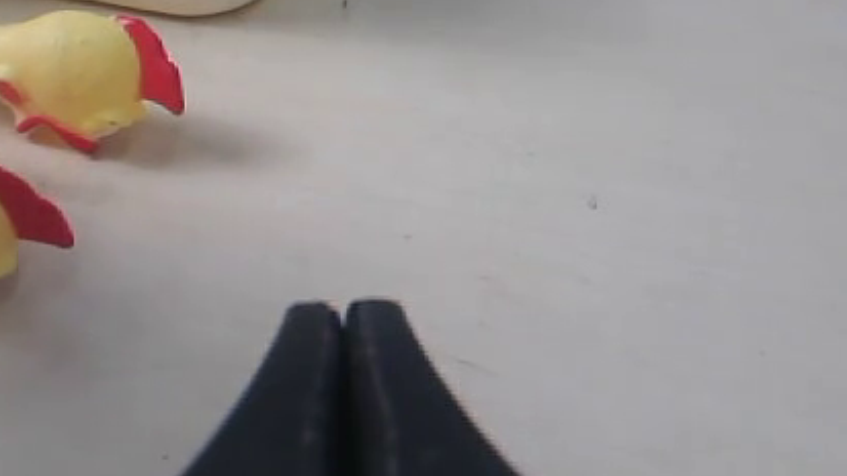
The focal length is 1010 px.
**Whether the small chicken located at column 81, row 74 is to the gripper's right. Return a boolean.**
False

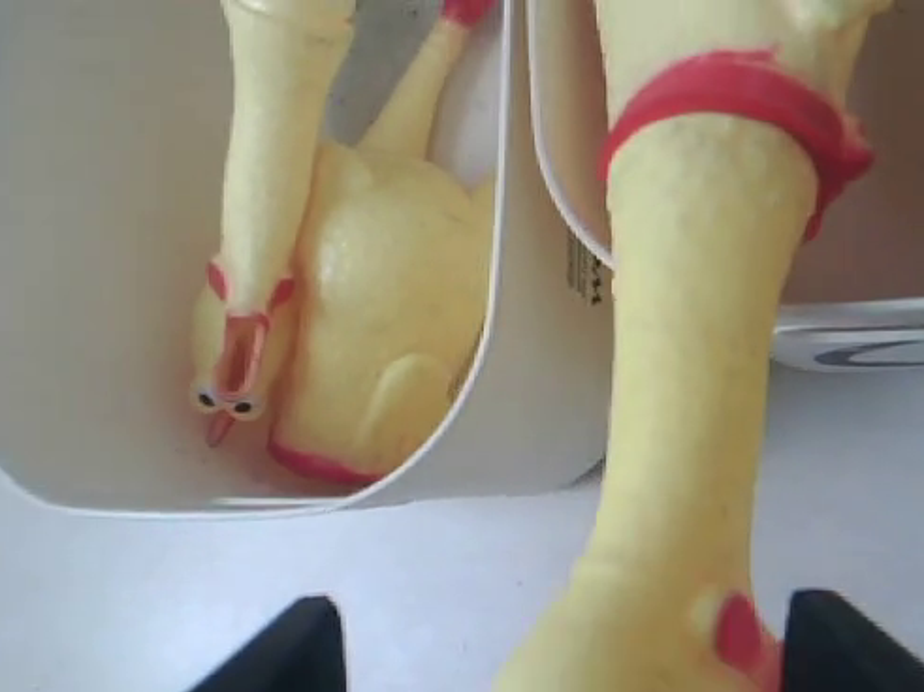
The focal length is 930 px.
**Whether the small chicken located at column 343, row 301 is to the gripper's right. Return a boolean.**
False

